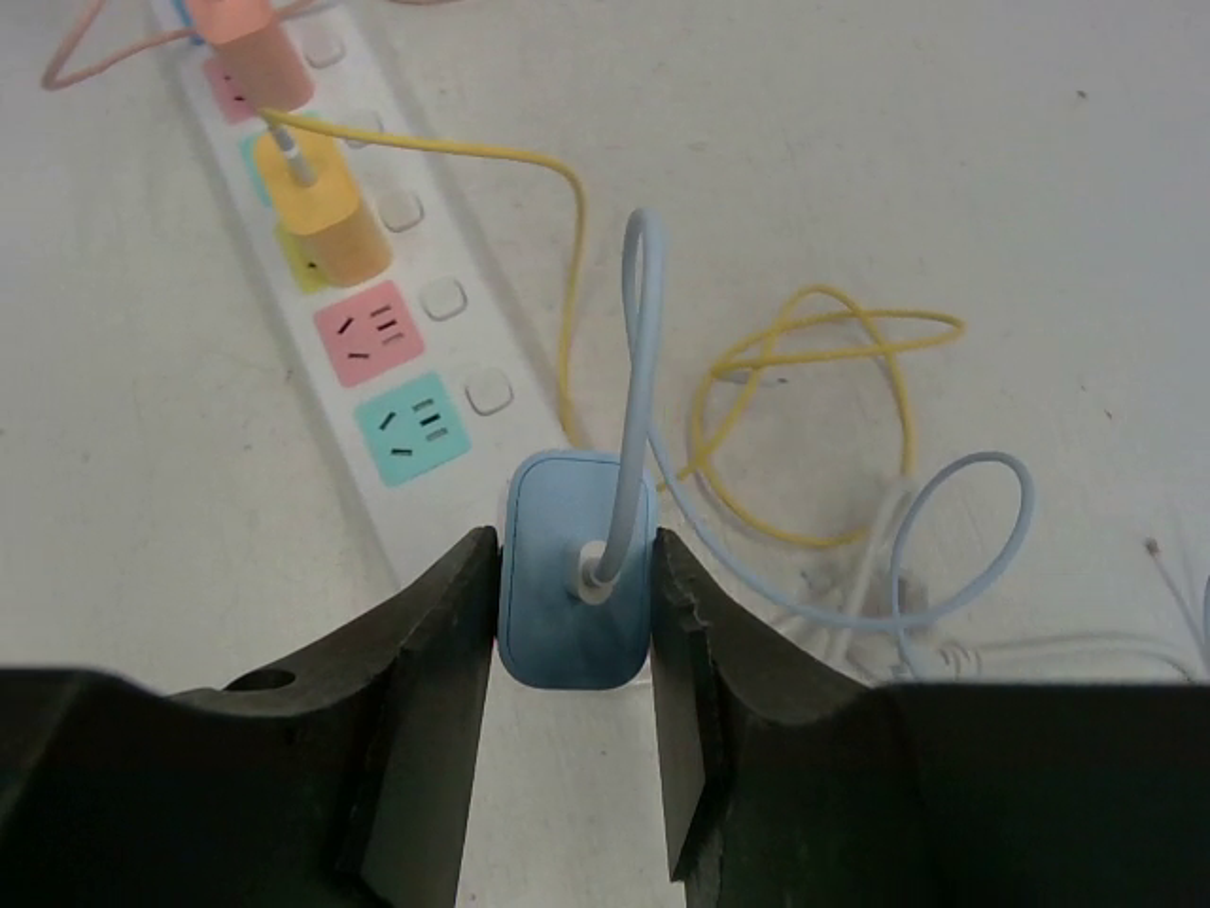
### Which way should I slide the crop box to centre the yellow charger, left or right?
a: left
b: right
a

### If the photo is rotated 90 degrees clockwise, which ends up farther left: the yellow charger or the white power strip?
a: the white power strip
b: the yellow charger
a

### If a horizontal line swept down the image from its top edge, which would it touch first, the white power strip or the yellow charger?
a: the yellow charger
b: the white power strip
a

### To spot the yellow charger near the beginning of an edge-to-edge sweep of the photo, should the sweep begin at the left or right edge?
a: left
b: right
a

